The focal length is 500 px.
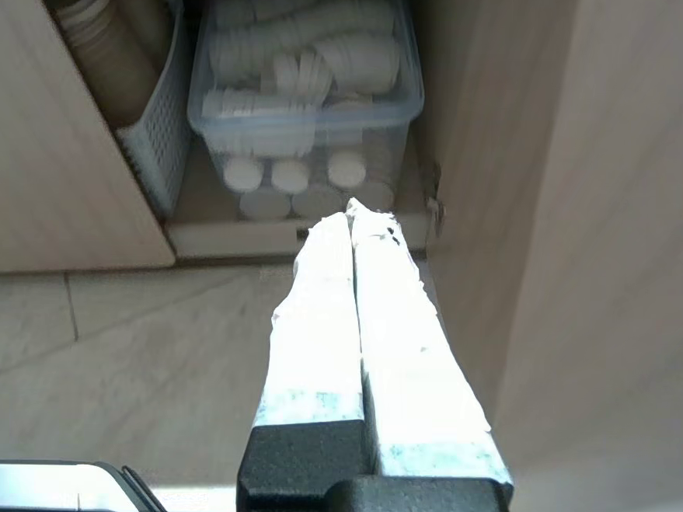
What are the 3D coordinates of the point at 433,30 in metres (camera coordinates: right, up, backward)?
(0.121, 0.300, -0.668)

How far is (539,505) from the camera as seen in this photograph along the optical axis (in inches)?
18.60

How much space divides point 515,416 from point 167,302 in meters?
0.58

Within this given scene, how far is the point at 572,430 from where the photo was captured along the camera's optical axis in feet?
1.26

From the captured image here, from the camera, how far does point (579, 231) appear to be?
0.33m

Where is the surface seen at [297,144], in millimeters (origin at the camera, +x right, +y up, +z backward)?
(-60, 152, -674)

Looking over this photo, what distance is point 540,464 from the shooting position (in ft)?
1.49

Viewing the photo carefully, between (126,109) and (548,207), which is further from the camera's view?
(126,109)

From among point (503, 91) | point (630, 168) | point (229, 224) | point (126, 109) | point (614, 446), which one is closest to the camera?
point (630, 168)

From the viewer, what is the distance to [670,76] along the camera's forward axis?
0.23m

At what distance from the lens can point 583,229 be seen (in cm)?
32.8

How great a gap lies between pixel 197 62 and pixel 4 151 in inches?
10.95

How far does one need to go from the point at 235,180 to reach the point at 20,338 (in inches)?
18.00

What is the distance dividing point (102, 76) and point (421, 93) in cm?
42.0

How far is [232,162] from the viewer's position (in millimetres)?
712

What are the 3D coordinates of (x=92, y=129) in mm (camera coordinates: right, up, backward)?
(-290, 147, -559)

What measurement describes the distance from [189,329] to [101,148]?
1.102 feet

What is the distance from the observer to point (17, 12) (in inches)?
17.21

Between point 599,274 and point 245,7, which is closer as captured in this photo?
point 599,274

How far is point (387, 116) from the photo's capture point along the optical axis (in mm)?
626

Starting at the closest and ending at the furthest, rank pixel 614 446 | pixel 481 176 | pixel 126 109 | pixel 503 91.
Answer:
pixel 614 446 < pixel 503 91 < pixel 481 176 < pixel 126 109

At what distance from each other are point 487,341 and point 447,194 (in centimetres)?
20.1

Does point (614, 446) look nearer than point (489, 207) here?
Yes
